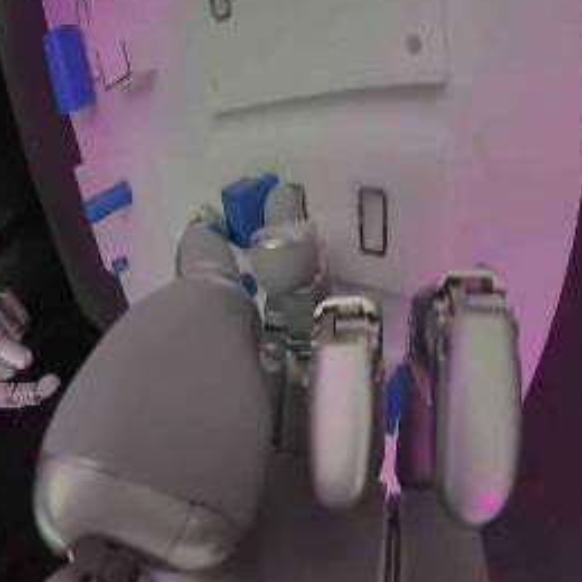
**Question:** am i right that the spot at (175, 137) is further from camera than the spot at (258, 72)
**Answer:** yes

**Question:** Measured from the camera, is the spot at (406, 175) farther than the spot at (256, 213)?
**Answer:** no

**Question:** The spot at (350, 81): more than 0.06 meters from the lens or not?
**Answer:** yes

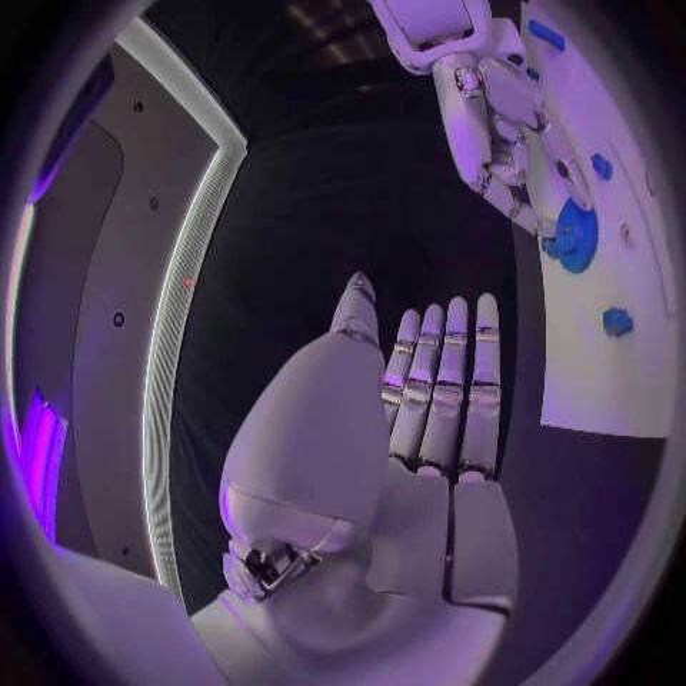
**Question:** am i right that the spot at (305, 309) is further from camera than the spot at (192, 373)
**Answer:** no

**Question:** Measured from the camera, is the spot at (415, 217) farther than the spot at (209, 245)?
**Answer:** no

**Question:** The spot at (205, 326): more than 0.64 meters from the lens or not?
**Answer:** yes

